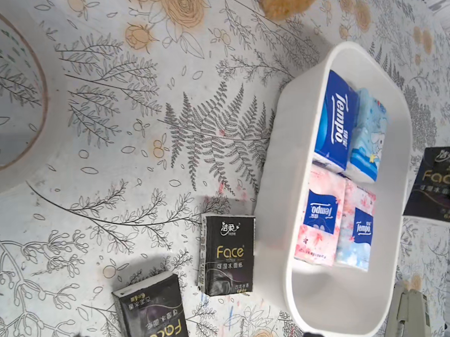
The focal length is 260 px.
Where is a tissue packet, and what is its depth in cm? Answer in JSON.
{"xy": [318, 233], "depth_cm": 21.0}
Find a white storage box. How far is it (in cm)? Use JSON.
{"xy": [336, 299], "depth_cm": 29.5}
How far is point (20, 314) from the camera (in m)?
0.163
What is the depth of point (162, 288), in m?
0.188
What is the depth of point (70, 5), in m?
0.176
